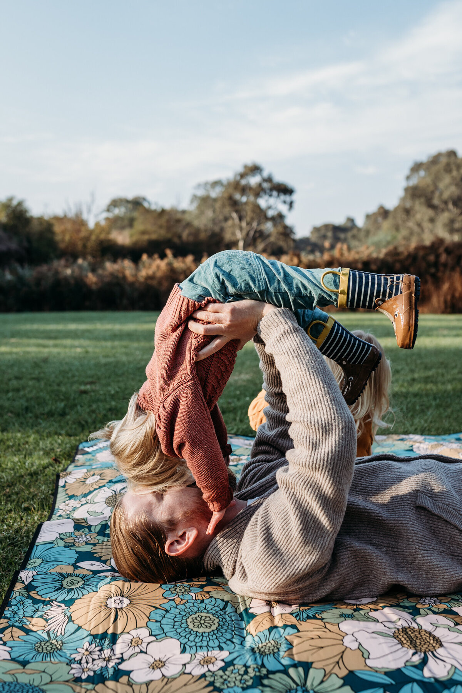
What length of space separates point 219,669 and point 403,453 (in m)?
2.35

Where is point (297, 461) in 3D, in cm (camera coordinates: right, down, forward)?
(23, 39, 173)

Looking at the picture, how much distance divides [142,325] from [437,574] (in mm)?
11529

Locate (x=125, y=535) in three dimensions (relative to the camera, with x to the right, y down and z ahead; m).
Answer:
(-0.42, 0.75, 2.02)

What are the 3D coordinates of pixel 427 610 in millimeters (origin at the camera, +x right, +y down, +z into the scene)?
(704, 946, 1838)

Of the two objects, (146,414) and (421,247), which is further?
(421,247)

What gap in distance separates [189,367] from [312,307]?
23.0 inches

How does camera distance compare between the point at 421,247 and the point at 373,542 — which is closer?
the point at 373,542

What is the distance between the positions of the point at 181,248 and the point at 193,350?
31440 millimetres

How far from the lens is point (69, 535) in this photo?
260 centimetres

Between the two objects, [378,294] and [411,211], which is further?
[411,211]

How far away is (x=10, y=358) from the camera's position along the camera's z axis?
8195 millimetres

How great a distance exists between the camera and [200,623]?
1.81 metres

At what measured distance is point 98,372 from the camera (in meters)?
7.17

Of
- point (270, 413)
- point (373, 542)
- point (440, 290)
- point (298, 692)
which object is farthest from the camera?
point (440, 290)

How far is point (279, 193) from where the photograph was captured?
37.6 metres

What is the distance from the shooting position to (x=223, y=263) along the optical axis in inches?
85.0

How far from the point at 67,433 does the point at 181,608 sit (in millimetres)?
2858

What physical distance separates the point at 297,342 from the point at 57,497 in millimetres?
2032

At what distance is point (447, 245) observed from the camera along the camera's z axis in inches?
711

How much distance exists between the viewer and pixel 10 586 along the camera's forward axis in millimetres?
2104

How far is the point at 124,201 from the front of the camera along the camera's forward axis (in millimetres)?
51219

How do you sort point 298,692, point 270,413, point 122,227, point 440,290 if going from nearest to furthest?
point 298,692 → point 270,413 → point 440,290 → point 122,227
